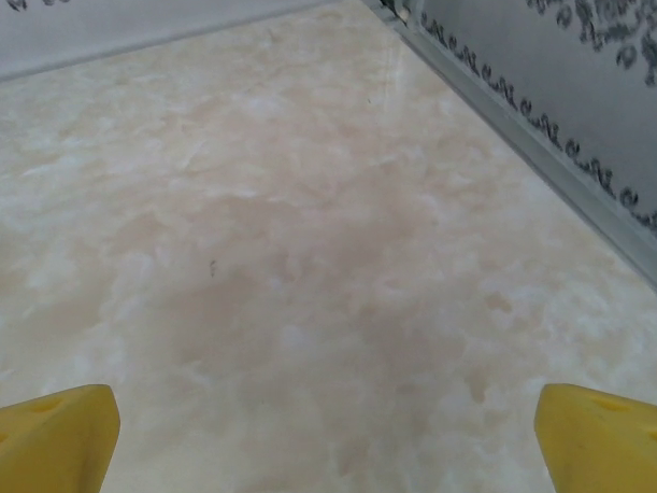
What is the distance between the camera and point <227, 391>? No need to be exact.
Answer: 201 millimeters
Compared with point <33, 299>, is point <184, 414> farther from the camera?
Answer: No
Report the depth value at point <187, 107>. No need to be exact.
Answer: 331 millimeters
Of point <36, 72> and point <445, 273>, which lies nearer to the camera?
Answer: Point <445, 273>
Point <82, 253> is how far from the camera? No need to be exact.
Answer: 251 millimeters
Find the distance between point <33, 299> and point <445, 273>. No need to be exact.
Answer: 230 millimeters
